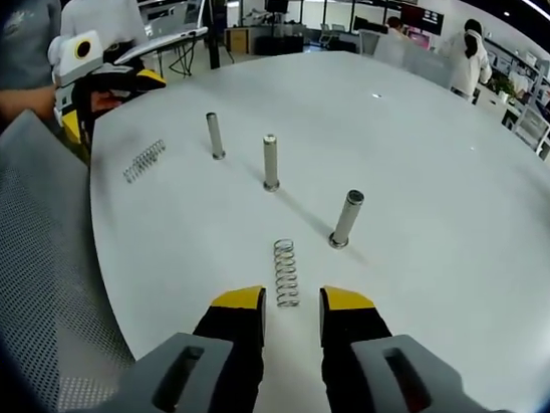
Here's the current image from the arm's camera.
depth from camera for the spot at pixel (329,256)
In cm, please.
16
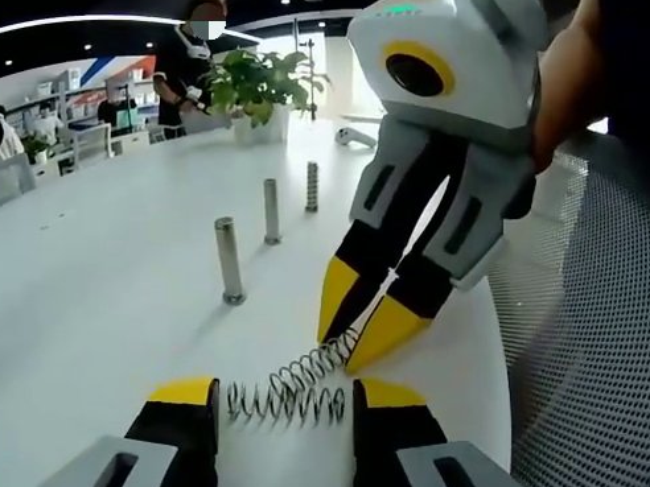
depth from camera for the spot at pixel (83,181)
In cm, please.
55
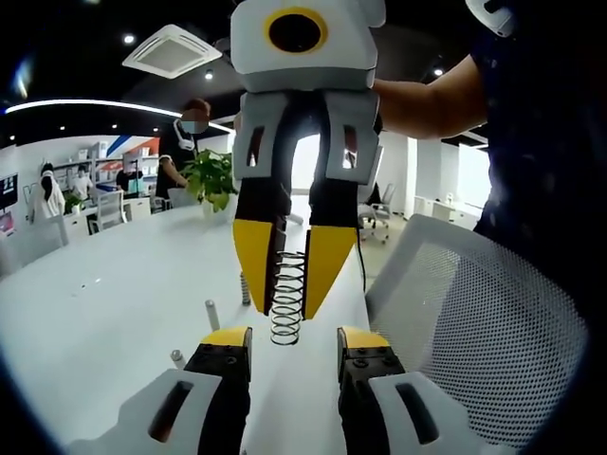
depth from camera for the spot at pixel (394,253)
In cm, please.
32
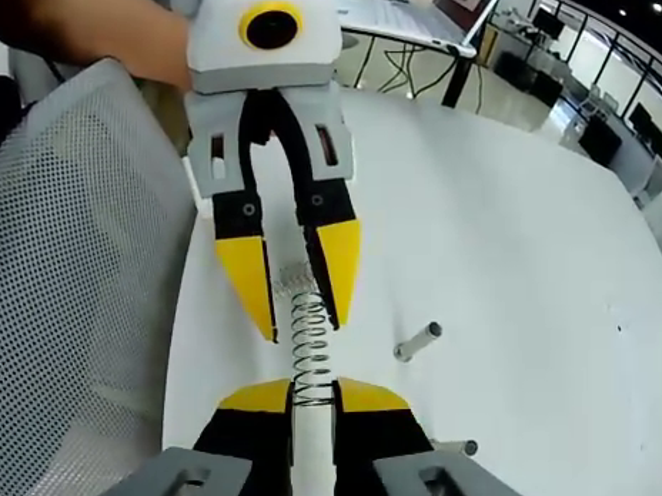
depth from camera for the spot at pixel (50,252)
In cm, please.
14
